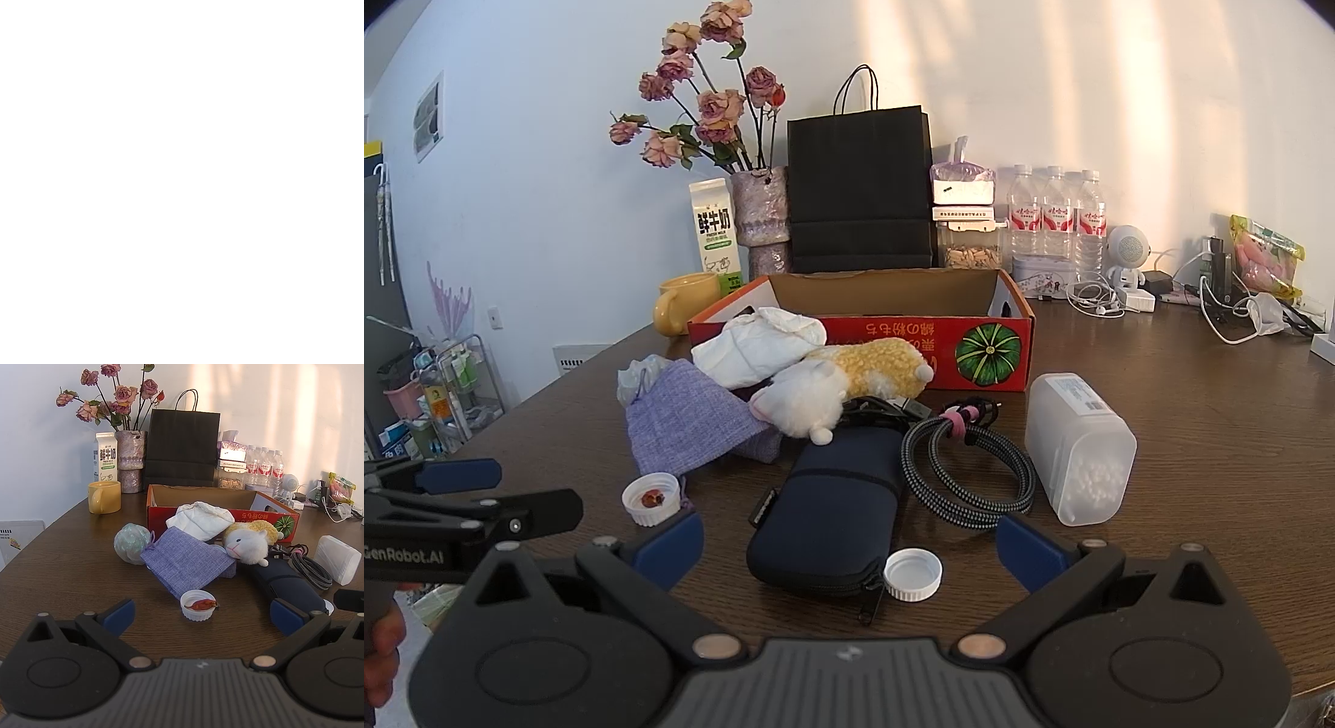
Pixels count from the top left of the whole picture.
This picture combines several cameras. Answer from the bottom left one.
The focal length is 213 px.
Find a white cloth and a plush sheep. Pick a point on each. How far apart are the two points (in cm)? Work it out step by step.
White cloth: at (202, 520), depth ≈ 35.6 cm
Plush sheep: at (247, 543), depth ≈ 30.0 cm
Difference in the image plane ≈ 7.6 cm
Depth difference = 35.6 - 30.0 = 5.6 cm
Distance = sqrt(difference in the image plane^2 + depth difference^2) = sqrt(7.6^2 + 5.6^2) = 9.4 cm
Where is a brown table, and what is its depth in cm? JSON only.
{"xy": [62, 574], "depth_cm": 27.8}
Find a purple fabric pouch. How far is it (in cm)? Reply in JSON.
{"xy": [188, 561], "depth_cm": 28.4}
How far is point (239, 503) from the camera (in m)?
0.642
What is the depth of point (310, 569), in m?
0.304
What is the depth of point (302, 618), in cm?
9.6
